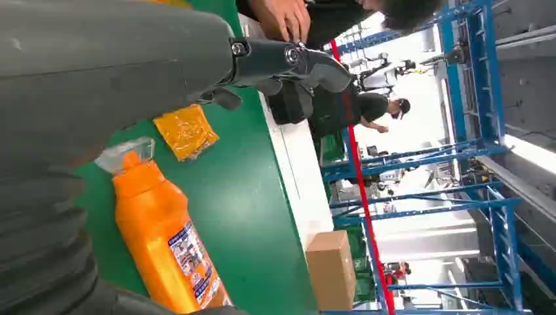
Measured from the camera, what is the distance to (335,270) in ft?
3.002

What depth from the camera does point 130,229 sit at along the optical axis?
11.94 inches

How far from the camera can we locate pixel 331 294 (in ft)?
3.008

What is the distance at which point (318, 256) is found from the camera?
932 millimetres

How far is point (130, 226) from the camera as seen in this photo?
0.995ft

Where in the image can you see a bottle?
(167, 237)

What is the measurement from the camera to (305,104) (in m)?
0.957
